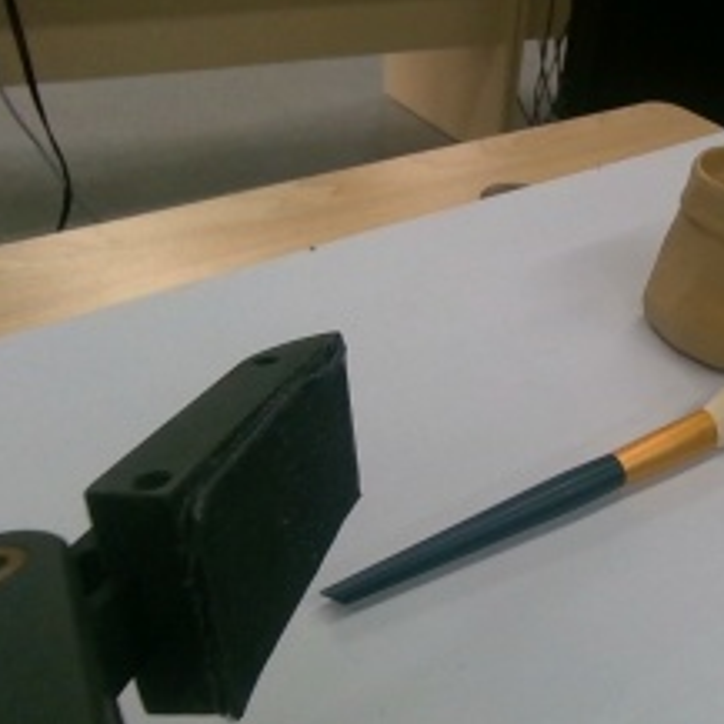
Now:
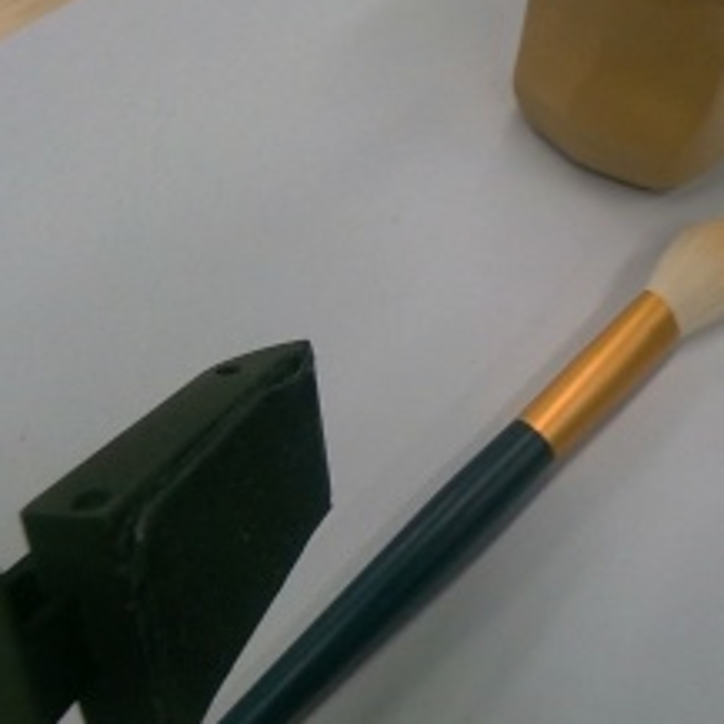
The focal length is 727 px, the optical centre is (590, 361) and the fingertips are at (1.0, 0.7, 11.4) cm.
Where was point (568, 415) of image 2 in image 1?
[639, 460]
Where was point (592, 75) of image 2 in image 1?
[690, 289]
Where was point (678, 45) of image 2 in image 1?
out of view
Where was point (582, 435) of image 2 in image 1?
[643, 480]
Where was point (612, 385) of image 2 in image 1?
[669, 455]
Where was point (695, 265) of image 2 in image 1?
out of view
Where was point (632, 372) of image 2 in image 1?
[683, 453]
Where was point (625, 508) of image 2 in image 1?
[662, 529]
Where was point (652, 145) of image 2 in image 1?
[720, 333]
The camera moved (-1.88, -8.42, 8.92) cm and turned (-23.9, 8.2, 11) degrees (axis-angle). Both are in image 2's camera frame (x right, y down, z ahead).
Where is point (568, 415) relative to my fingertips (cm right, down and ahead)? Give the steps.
Match in image 1: (639, 460)
Lens distortion: small
With the camera's turn undone = (639, 460) rotated by (23.9, -8.2, -11) degrees = (522, 151)
Disparity in y = 151 − 415 = -264 px
Pixels from centre = 151 − 361 = -210 px
Depth = (focal length × move down − pixels from centre × move ahead) ÷ disparity = (727 × (-8.42) − (-210) × 8.92) ÷ (-264) = (-6121.34 − (-1873.2)) ÷ (-264) = -4248.14 ÷ (-264) = 16.1 cm
Right of the camera = (x − centre x) × depth ÷ focal length = (568 − 590) × 16.1 ÷ 727 = -0.5 cm
Down from the camera = (y − centre y) × depth ÷ focal length = (415 − 361) × 16.1 ÷ 727 = 1.2 cm
From the fingertips = (right, down, depth) − fingertips = (-0.5, 1.2, 16.1) − (1.0, 0.7, 11.4) = (-1.5, 0.5, 4.7) cm
Between the fingers? no
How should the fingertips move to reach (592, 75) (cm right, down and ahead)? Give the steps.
Match in image 1: (690, 289)
Lens distortion: small
With the camera's turn undone = (690, 289) rotated by (23.9, -8.2, -11) degrees = (541, -58)
Disparity in y = -58 − 75 = -133 px
Pixels from centre = -58 − 361 = -419 px
Depth = (focal length × move down − pixels from centre × move ahead) ÷ disparity = (727 × (-8.42) − (-419) × 8.92) ÷ (-133) = (-6121.34 − (-3737.48)) ÷ (-133) = -2383.86 ÷ (-133) = 17.9 cm
Right of the camera = (x − centre x) × depth ÷ focal length = (592 − 590) × 17.9 ÷ 727 = 0.0 cm
Down from the camera = (y − centre y) × depth ÷ focal length = (75 − 361) × 17.9 ÷ 727 = -7.0 cm
From the fingertips = (right, down, depth) − fingertips = (0.0, -7.0, 17.9) − (1.0, 0.7, 11.4) = (-1.0, -7.7, 6.5) cm
Between the fingers? no
